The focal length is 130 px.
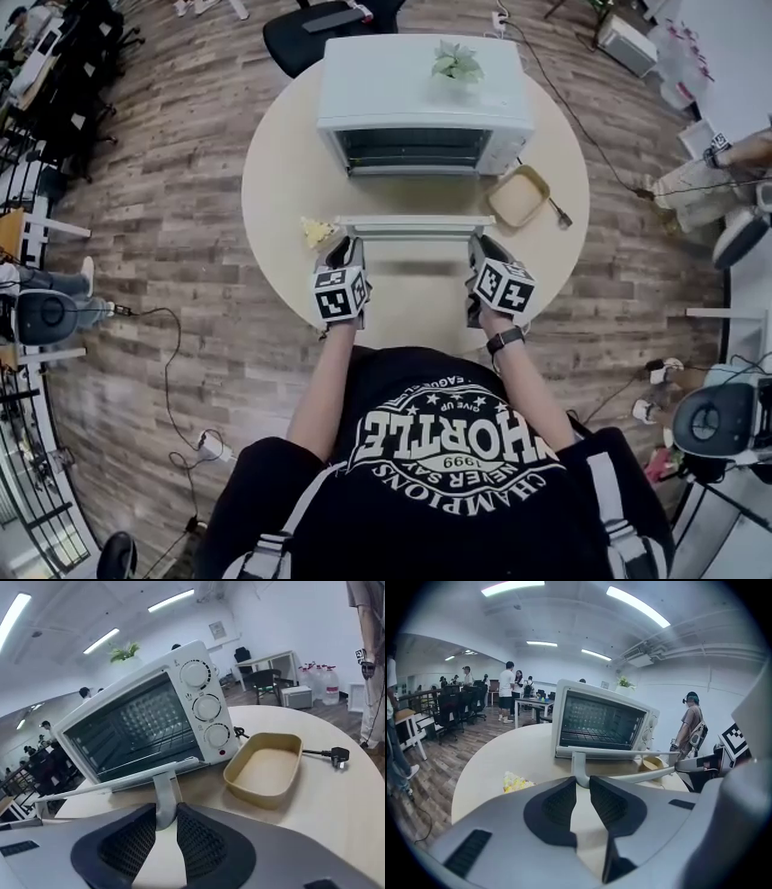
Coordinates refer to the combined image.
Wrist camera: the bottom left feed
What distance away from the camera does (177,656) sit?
0.696ft

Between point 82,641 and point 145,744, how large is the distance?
4.58 m

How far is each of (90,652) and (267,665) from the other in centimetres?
542.8

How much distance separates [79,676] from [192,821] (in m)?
5.40

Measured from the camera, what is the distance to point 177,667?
219 millimetres

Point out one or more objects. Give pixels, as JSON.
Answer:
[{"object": "black plug", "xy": [334, 755]}, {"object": "handle", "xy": [163, 791]}]

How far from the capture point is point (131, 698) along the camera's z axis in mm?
294

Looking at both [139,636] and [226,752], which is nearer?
[226,752]

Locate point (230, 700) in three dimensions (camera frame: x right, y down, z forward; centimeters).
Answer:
(95.5, -87.0, 335.4)

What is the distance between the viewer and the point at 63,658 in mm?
2727

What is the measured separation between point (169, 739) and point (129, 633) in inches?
188.60

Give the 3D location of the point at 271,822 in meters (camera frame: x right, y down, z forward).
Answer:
(0.124, 0.130, 0.176)

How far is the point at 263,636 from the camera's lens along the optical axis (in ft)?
9.30

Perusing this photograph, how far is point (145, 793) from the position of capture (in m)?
0.33

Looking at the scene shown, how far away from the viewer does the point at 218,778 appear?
0.30m

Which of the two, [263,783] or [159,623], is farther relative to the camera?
[159,623]

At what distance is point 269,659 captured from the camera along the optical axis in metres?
2.35

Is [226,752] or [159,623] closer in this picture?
[226,752]
